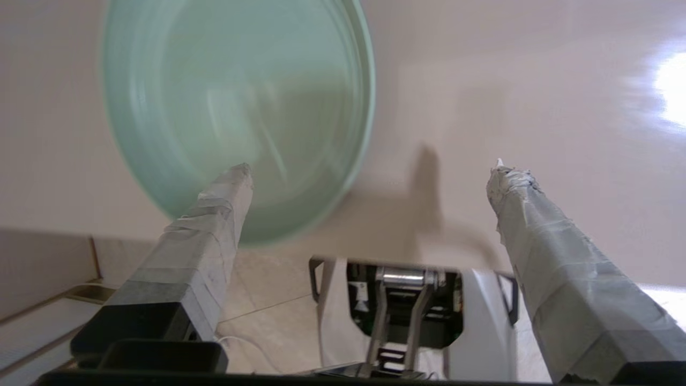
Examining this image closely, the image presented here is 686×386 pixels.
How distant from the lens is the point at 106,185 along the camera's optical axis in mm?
284

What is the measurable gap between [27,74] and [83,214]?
126mm

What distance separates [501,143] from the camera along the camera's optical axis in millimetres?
173

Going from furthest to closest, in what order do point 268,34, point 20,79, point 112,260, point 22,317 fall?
point 112,260 > point 22,317 > point 20,79 > point 268,34

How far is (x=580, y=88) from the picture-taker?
157mm

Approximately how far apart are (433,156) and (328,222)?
0.253 ft

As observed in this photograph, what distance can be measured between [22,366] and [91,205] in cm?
152.2

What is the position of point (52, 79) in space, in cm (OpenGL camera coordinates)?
(-23.9, 9.5, -27.8)

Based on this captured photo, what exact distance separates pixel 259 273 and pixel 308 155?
1.342 metres

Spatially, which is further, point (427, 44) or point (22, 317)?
point (22, 317)

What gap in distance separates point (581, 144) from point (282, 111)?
16.2 centimetres

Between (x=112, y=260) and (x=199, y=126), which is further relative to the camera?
(x=112, y=260)

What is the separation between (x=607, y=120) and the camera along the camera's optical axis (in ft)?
0.511

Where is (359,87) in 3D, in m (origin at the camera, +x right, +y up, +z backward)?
(0.008, 0.060, -0.193)

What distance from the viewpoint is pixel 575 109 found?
0.159 m

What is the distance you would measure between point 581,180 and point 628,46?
0.061 meters

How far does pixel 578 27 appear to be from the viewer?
0.152 m

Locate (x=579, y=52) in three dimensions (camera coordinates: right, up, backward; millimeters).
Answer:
(106, 65, -154)

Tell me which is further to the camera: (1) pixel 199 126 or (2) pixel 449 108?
(1) pixel 199 126

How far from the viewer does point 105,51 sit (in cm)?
23.4

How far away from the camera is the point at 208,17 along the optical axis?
216 mm

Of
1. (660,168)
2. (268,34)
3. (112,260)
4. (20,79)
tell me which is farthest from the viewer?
(112,260)

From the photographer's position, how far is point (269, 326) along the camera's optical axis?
149.1 centimetres
